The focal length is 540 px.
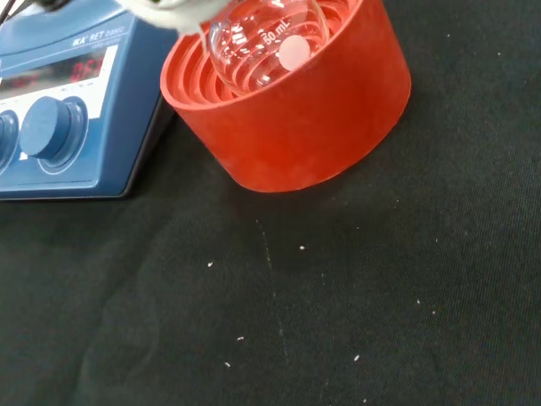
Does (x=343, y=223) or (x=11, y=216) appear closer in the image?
(x=343, y=223)

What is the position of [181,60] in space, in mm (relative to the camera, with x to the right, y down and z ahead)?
(-39, -63, 241)

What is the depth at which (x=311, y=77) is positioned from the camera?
0.19 meters

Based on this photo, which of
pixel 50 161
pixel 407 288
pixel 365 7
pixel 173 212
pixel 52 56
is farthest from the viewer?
pixel 52 56

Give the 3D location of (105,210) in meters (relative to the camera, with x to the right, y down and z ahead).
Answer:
(-0.085, 0.004, 0.281)

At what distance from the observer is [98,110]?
263 mm

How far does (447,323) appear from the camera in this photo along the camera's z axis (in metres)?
0.16

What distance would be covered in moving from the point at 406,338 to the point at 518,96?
3.88 inches

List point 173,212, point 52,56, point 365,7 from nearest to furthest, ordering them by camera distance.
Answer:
point 365,7 < point 173,212 < point 52,56

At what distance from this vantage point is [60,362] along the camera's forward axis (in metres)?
0.23

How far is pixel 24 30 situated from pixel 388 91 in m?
0.24

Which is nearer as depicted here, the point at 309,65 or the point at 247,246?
the point at 309,65

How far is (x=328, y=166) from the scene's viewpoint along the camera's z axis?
214mm

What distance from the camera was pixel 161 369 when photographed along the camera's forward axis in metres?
0.20

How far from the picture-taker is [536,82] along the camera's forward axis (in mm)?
195

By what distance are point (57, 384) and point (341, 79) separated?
162 mm

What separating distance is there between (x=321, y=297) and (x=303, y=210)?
0.136ft

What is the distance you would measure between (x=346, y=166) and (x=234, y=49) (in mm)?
63

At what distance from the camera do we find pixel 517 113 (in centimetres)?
19.1

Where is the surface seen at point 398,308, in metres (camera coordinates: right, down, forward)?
(0.039, 0.032, 0.167)

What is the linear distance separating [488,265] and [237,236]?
9.9 cm

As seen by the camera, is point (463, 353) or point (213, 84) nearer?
point (463, 353)

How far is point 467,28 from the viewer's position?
0.760 ft
